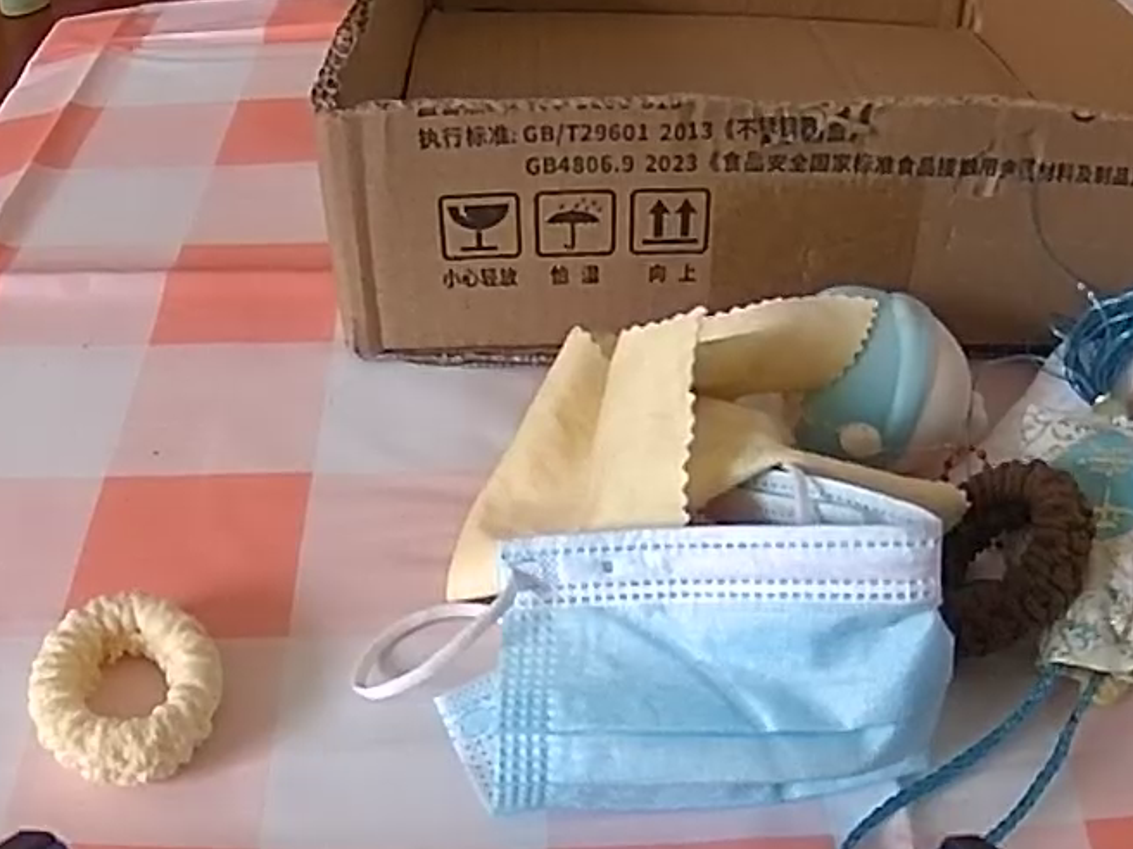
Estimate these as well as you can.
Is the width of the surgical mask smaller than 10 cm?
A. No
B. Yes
B.
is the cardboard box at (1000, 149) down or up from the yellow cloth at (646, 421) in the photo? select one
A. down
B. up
B.
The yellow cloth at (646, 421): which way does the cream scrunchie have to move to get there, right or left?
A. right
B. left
A.
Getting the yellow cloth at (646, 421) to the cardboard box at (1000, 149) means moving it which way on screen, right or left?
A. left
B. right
B.
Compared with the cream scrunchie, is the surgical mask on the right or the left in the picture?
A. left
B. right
B.
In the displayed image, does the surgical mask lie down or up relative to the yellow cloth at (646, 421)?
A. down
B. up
A.
